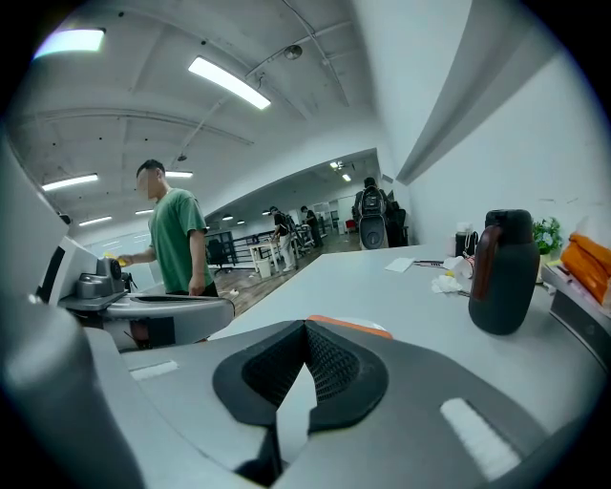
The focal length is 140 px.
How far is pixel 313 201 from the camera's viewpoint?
4854 mm

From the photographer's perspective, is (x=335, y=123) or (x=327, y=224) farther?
(x=327, y=224)

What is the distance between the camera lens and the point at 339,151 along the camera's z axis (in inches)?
91.82

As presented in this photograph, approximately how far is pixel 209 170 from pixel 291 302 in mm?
4831

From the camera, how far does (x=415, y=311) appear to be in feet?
0.877

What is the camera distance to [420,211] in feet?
4.772

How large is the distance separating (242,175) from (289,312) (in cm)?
386.5

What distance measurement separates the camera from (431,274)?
0.390m

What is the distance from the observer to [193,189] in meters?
4.047

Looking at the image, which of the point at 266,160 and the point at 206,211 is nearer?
the point at 266,160

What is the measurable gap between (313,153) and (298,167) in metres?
0.418

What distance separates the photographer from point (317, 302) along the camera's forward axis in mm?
428

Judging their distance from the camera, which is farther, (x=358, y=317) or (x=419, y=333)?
(x=358, y=317)

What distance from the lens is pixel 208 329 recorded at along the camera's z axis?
0.096m

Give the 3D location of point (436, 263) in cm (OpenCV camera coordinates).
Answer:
(50.9, 6.9, 44.4)

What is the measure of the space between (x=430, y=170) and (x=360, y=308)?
145.1cm

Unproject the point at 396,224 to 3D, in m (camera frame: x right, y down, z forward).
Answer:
(1.301, -0.290, 1.848)
